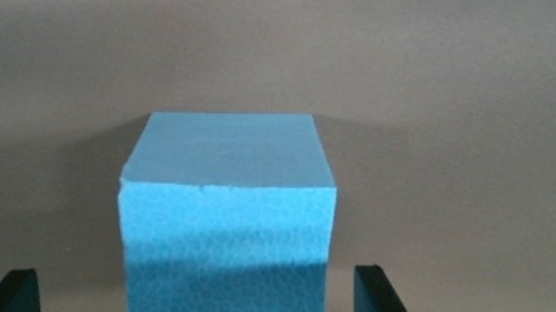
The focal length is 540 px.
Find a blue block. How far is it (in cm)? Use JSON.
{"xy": [228, 234], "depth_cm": 13.1}
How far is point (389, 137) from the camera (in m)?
0.196
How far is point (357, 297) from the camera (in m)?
0.145
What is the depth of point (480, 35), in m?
0.185
